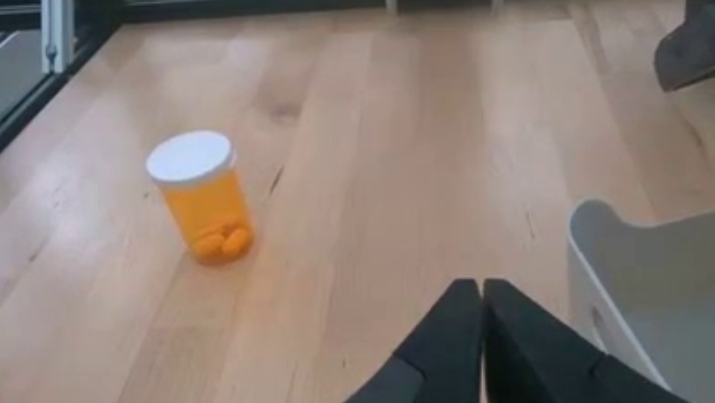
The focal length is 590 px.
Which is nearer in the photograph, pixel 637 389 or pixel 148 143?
pixel 637 389

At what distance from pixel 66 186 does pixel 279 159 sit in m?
0.150

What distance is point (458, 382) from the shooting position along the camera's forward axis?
65mm

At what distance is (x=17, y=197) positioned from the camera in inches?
17.14

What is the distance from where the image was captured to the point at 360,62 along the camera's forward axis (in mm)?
525

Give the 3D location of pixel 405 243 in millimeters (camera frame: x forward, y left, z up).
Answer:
(343, -29, -24)

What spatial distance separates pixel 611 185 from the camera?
13.97 inches

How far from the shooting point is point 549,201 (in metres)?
0.352

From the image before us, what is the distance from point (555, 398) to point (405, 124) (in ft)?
1.265

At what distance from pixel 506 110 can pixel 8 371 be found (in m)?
0.349

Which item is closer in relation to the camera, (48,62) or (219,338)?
(219,338)

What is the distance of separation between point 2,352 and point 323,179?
0.663 feet

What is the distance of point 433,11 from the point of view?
1.940ft

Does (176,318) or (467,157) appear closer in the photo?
(176,318)

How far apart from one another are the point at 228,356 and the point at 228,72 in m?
0.315

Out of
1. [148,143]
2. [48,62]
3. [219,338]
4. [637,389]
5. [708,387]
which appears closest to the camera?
[637,389]

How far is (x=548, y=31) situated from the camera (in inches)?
20.70

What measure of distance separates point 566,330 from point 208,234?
0.289 metres

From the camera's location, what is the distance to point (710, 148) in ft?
1.209

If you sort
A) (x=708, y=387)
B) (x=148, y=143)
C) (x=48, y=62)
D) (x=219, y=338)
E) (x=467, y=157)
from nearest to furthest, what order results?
1. (x=708, y=387)
2. (x=219, y=338)
3. (x=467, y=157)
4. (x=148, y=143)
5. (x=48, y=62)

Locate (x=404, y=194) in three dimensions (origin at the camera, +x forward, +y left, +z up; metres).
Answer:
(0.378, -0.031, 0.005)

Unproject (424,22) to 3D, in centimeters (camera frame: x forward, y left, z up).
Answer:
(57.5, -6.7, 17.4)

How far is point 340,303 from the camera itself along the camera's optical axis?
0.316 m
